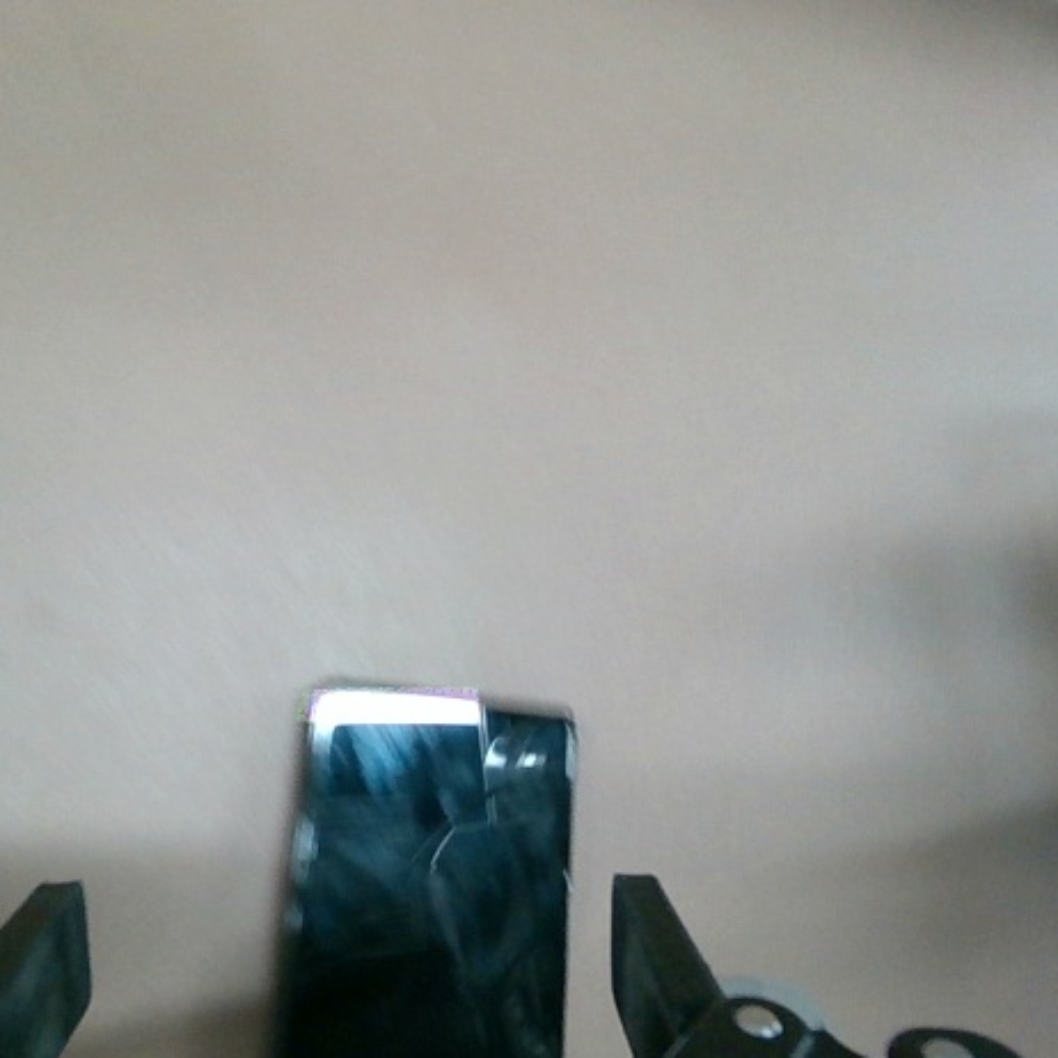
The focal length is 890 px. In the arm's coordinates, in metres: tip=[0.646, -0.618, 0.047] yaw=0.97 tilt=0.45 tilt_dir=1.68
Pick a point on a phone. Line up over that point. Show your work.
Phone: at (427, 894)
Spot straight below the gripper: (292, 860)
Offset right in the picture ≈ 0.033 m
Offset up in the picture ≈ -0.010 m
Picture right, in the arm's axes = (cos(yaw), sin(yaw)) = (cos(0.97), sin(0.97)) = (0.565, 0.825)
Picture up, in the arm's axes = (-sin(yaw), cos(yaw)) = (-0.825, 0.565)
Move = offset right × picture right + offset up × picture up = 0.033 × (0.565, 0.825) + (-0.010) × (-0.825, 0.565) = (0.027, 0.022) m
Target = tip + move = (0.646, -0.618) + (0.027, 0.022) = (0.673, -0.596) m
Distance to move = √(0.027² + 0.022²) = 0.035 m
Already lined up (within 0.02 m)? 0.035 ≥ 0.02, so no
